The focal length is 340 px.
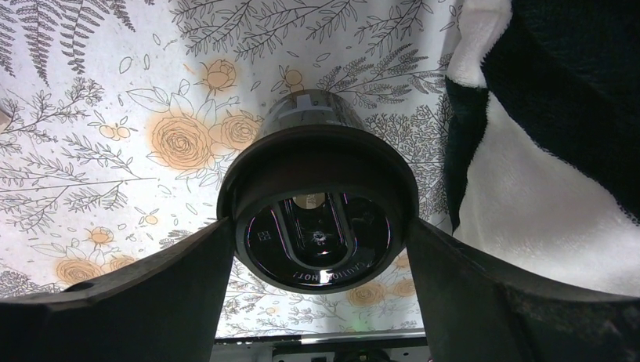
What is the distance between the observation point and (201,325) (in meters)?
0.109

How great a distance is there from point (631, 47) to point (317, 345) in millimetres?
366

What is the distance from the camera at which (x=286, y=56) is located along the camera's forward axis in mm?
204

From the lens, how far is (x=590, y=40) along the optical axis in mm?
106

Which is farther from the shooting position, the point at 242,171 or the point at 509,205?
the point at 509,205

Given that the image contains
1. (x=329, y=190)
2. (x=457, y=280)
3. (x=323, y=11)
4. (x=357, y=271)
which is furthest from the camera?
(x=323, y=11)

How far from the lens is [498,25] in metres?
0.159

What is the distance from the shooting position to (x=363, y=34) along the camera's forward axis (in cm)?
19.9

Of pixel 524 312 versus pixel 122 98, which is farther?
pixel 122 98

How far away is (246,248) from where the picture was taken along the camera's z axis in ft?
0.463

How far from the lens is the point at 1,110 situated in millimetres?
212

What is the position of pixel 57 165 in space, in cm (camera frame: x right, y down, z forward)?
(-18.4, -1.1, 23.6)

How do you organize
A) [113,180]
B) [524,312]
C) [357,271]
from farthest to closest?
[113,180] → [357,271] → [524,312]

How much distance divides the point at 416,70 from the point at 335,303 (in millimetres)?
236

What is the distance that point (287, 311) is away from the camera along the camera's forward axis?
342 mm

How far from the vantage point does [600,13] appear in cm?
10.2

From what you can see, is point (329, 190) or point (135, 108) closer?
point (329, 190)

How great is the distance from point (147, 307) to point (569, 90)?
0.149 meters

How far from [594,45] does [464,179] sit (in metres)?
0.123

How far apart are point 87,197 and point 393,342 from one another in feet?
1.086

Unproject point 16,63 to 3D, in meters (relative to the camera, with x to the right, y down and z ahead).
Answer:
(-0.178, -0.069, 0.197)

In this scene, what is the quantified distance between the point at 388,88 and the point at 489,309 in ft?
0.553

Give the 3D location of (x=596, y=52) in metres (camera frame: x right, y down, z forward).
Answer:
(0.087, -0.041, 0.106)
